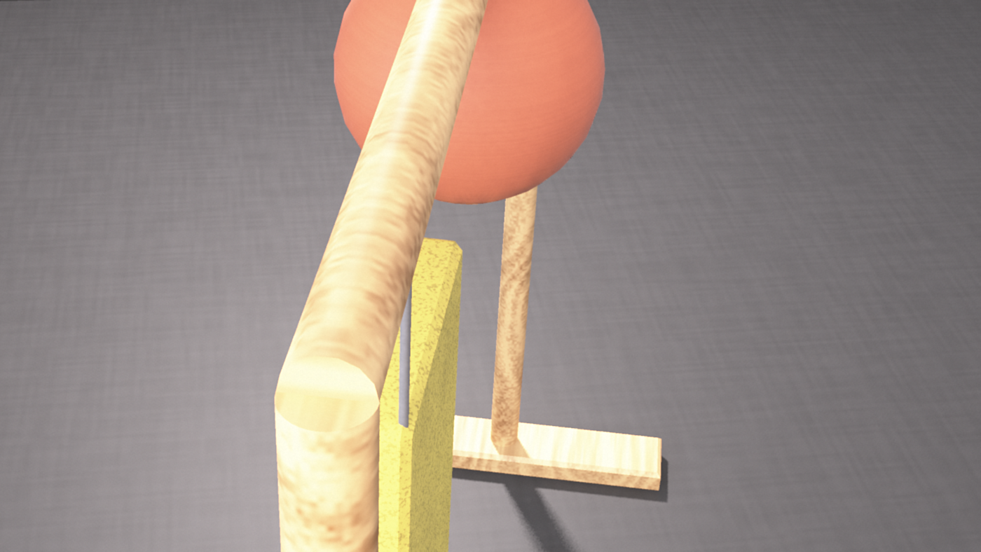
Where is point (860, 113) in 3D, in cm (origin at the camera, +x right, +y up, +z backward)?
(27.0, 11.9, -108.9)

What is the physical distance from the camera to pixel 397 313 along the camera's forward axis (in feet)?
0.687

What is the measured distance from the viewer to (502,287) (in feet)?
2.297

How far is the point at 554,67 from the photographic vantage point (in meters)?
0.343

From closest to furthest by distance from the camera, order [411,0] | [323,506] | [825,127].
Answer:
[323,506], [411,0], [825,127]

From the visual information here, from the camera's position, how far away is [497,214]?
953 millimetres

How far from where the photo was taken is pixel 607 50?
3.784 feet

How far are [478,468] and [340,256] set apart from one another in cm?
54.8

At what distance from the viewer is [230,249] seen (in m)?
0.905

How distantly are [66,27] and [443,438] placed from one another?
0.877 m

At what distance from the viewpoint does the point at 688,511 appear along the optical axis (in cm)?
73.8

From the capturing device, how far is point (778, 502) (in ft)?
2.448

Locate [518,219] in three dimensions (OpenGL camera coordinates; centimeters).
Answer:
(1.3, 2.5, -67.4)

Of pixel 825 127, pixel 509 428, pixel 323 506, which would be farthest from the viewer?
pixel 825 127

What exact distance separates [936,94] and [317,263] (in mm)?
508

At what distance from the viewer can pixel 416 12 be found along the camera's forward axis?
28.4 cm

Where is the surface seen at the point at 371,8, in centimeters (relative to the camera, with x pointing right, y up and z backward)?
(-2.8, 6.2, -34.7)

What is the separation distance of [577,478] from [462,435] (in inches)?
2.43

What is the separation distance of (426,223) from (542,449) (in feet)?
1.742

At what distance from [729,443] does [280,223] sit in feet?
1.049

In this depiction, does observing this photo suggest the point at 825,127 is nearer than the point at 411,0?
No

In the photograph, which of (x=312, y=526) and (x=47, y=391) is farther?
(x=47, y=391)
